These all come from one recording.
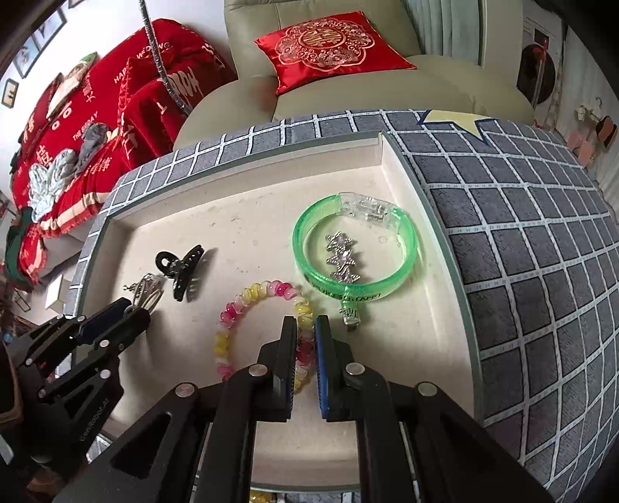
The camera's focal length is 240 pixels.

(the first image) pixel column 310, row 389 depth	0.12 m
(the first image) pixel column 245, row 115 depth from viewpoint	0.44 m
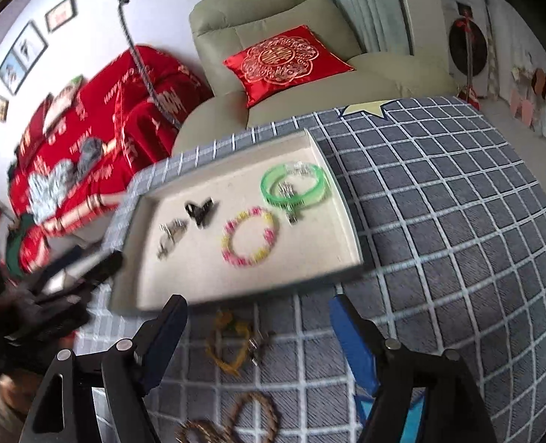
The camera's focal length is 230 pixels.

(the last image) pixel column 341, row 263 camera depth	0.20 m
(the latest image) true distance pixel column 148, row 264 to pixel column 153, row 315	0.09 m
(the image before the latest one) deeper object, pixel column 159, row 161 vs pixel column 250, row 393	pixel column 159, row 161
